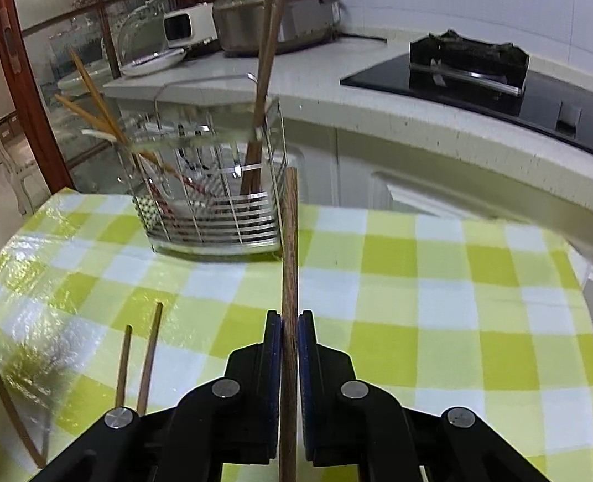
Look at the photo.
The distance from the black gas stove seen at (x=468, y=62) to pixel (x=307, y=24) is 420 mm.
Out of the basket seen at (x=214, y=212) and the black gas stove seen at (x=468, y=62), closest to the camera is the basket.
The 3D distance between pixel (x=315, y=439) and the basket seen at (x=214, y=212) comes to 259 mm.
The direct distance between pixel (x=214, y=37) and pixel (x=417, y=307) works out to 909 mm.
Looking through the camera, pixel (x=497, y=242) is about 335 mm away.
